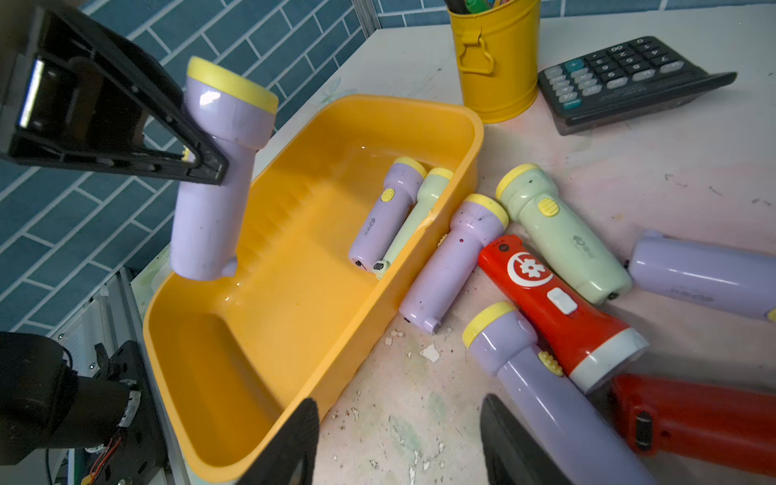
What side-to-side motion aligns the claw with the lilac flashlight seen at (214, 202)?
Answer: 109 millimetres left
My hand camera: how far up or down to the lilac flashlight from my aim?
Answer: 39 millimetres up
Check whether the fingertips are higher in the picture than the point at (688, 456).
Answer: Yes
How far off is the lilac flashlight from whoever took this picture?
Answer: About 165 millimetres
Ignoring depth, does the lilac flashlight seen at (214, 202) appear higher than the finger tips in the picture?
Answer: Yes
